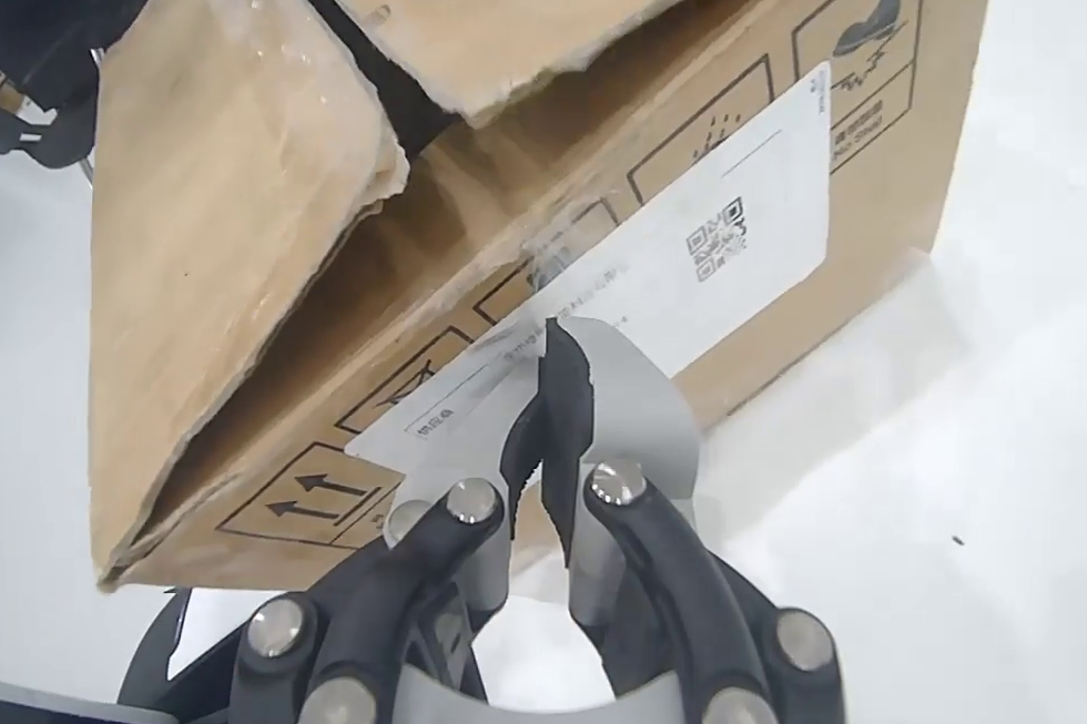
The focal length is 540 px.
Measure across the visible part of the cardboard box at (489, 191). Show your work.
True size ≈ 30.3 cm
Edge pixels: (94, 191), (945, 191)
Size in the image = 945 - 94 = 851 px
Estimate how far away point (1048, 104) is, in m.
0.20
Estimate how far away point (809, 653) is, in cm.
6.7
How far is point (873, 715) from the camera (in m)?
0.17
